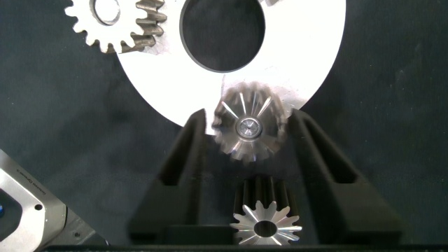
- Find the depth of the larger gear at column 123, row 33.
1: 116 mm 2: 196 mm
- 1
- Find the depth of the white disc at column 180, row 87.
1: 74 mm 2: 37 mm 3: 148 mm
- 3
- Find the depth of the smaller gear at column 249, row 122.
1: 206 mm 2: 116 mm
- 2
- Exceeds 20 mm in width: the smaller gear at column 249, row 122?
1: No 2: Yes
- 2
